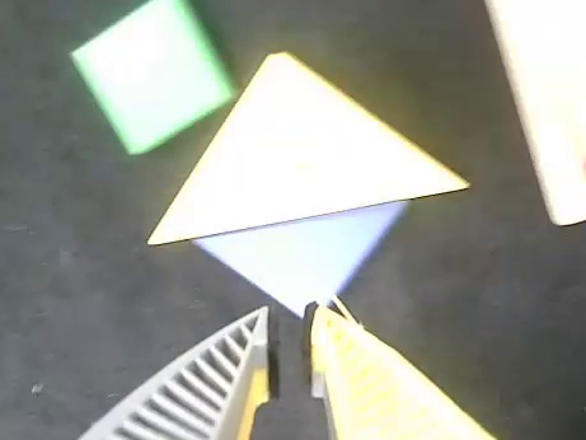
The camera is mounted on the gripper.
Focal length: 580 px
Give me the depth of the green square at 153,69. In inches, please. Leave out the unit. 6.9
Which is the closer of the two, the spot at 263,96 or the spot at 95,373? spot at 263,96
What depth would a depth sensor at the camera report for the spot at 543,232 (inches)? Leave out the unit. 7.0
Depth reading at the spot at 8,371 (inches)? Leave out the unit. 8.3
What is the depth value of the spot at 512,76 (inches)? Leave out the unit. 6.7
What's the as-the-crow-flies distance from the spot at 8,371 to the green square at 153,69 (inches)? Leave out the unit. 4.8
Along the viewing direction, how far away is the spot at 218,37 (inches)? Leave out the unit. 7.1
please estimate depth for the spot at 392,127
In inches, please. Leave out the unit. 7.0
